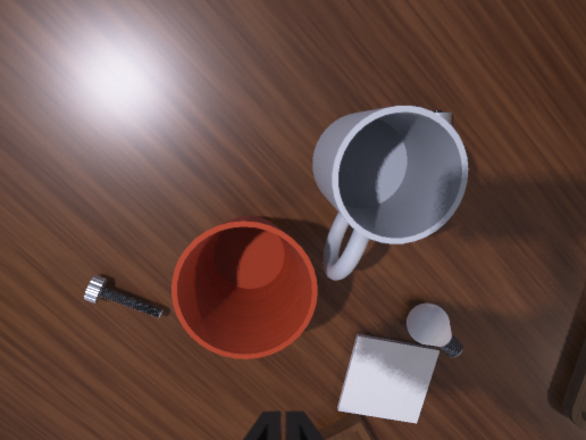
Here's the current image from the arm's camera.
Input: Test item: indicate whether the cup at column 244, row 289 is located left or right of the gripper.
Output: left
Input: Tell me the sideways distance I'd have to cover to line up with the tile. Report lengths in cm.
Output: 8.2 right
Input: How distant is the bulb from the gripper fingertips (cm)? Just the number.
Output: 23.0
Input: What left/right and up/down correction puts the mug at column 387, row 179 dead ahead of the jaws (cm)?
Output: 7.3 right / 5.3 up
Input: For the fingers to point straight at the spot at pixel column 407, row 56, how much horizontal and vertical travel is needed (cm)?
Output: 8.2 right / 13.3 up
Input: please estimate depth for the mug at column 387, row 179
Report lengths in cm. Just the number.
Output: 32.2
Input: How much lateral travel brings the tool tip in line with the bolt (cm)?
Output: 11.6 left
Input: Tell me whether the spot at pixel column 40, row 231 sits left of the fingers. Return a boolean.
Output: true
